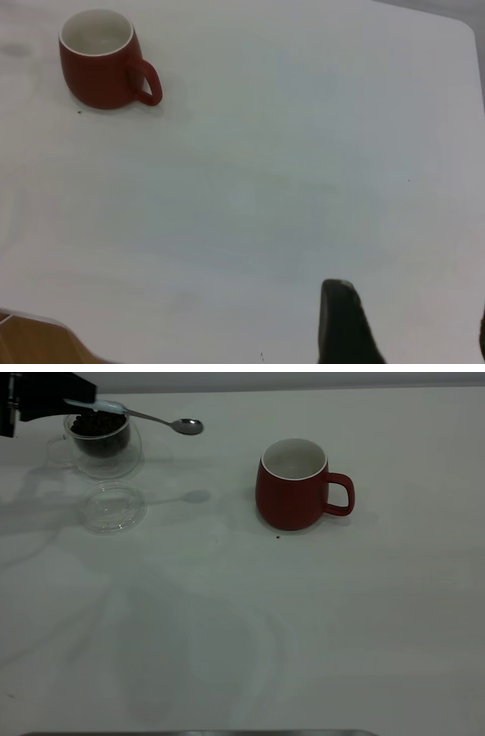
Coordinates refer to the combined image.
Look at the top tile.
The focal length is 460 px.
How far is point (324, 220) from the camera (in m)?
0.531
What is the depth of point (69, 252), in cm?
48.5
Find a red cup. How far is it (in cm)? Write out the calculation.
Position in the image: (101, 66)
Opposite edges: (62, 69), (141, 53)
Size in pixels = √((141 - 62)² + (69 - 53)²) = 81 px
Physical size ≈ 9.3 cm
Depth = focal length × physical size / size in pixels = 460 × 9.3 / 81 = 52.8 cm
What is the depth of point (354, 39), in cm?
68.7
